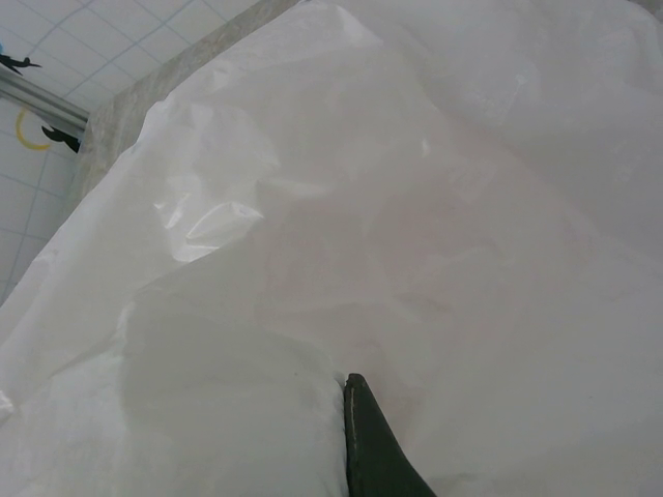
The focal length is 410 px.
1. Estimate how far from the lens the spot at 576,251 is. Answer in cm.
22.4 cm
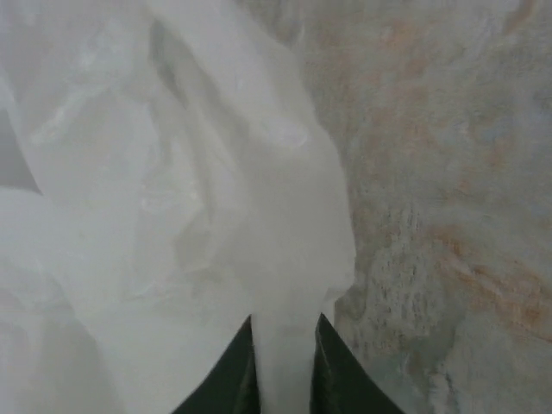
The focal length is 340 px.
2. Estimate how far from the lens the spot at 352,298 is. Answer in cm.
12.3 cm
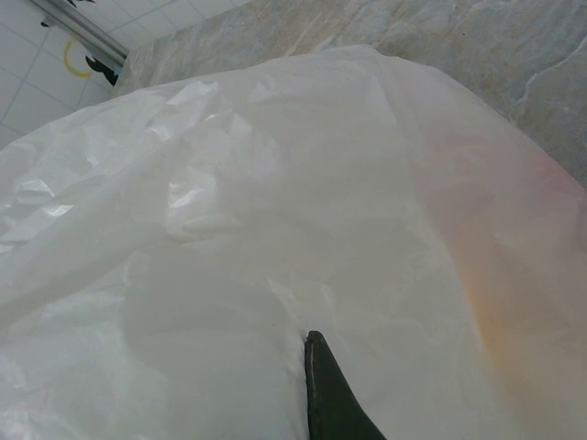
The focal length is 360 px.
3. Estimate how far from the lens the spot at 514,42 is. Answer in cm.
28.4 cm
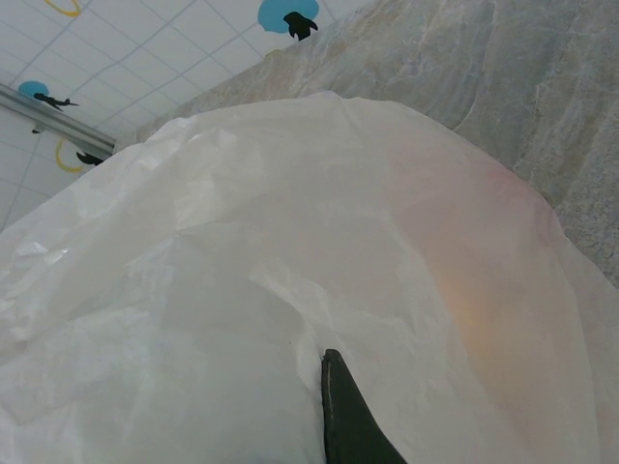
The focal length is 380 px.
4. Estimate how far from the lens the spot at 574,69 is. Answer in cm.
27.1 cm
